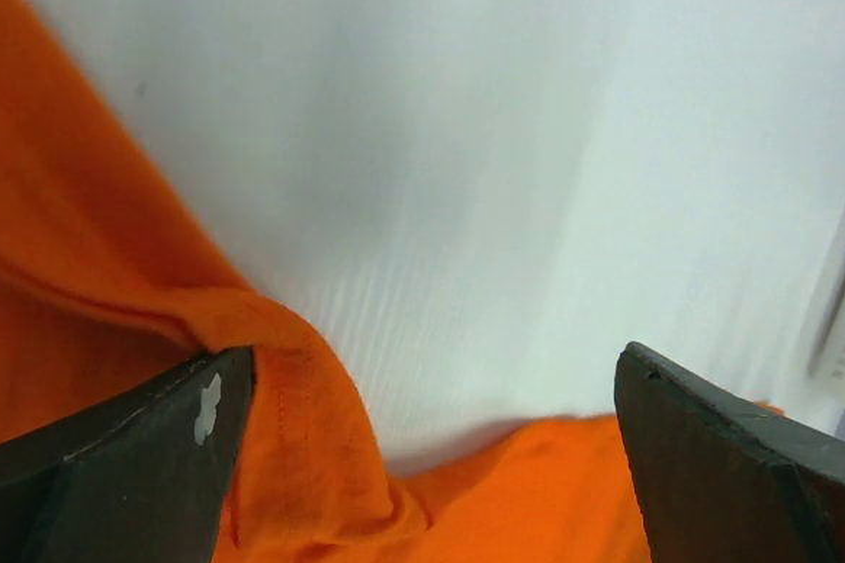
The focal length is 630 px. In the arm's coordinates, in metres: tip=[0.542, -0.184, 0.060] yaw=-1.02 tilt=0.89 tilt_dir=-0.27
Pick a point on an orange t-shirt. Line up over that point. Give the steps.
Orange t-shirt: at (16, 277)
Going straight down, the gripper lands at: (342, 317)
Gap right in the image ≈ -0.074 m
Gap up in the image ≈ 0.028 m
Image right, in the arm's axes = (cos(yaw), sin(yaw)) = (cos(-1.02), sin(-1.02)) = (0.523, -0.852)
Image up, in the arm's axes = (-sin(yaw), cos(yaw)) = (0.852, 0.523)
Move = gap right * image right + gap up * image up = -0.074 * (0.523, -0.852) + 0.028 * (0.852, 0.523) = (-0.015, 0.078) m
New position = tip + move = (0.542, -0.184) + (-0.015, 0.078) = (0.527, -0.106) m
Length of the move = sqrt((-0.015)^2 + 0.078^2) = 0.079 m
Lined up to begin with (within 0.02 m)? 0.079 >= 0.02, so no
